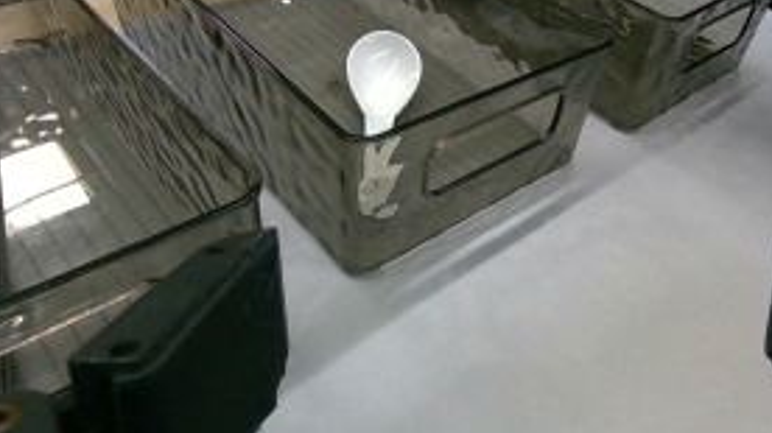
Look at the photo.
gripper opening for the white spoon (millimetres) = 41
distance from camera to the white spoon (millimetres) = 347
